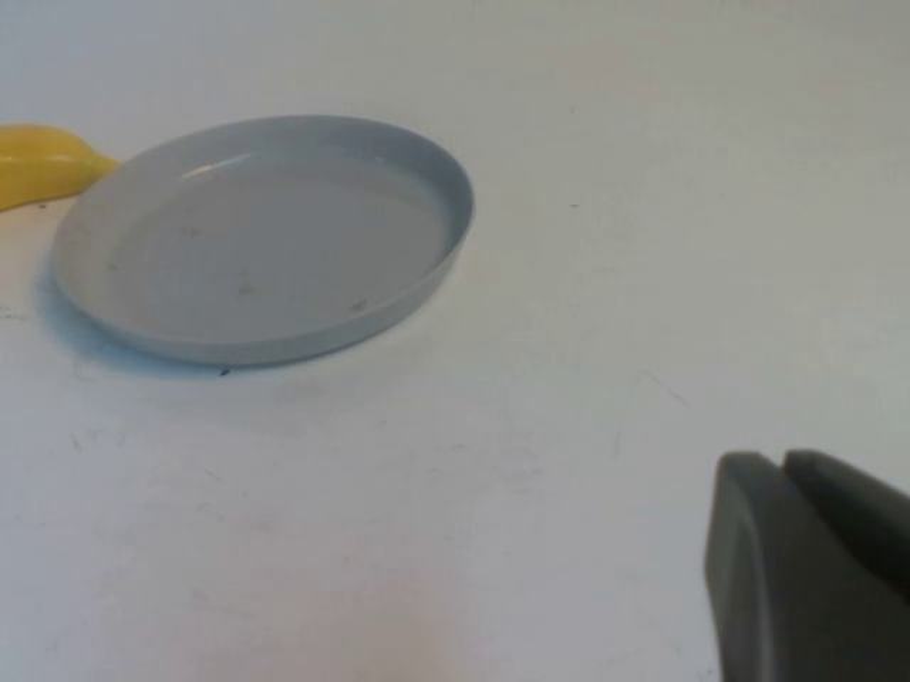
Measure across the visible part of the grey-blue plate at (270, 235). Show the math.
Real span ~ 19.1 cm
Opposite edges: (51, 265), (471, 219)
Span in pixels = sqrt((471 - 51)**2 + (265 - 219)**2) = 423 px
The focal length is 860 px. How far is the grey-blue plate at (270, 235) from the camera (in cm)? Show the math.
Depth = focal length * real span / span in pixels = 860 * 19.1 / 423 = 38.8 cm
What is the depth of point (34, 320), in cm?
38.5
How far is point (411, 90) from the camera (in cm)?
55.5
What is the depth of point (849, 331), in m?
0.362
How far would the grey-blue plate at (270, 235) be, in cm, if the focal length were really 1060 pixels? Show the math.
Depth = focal length * real span / span in pixels = 1060 * 19.1 / 423 = 47.9 cm
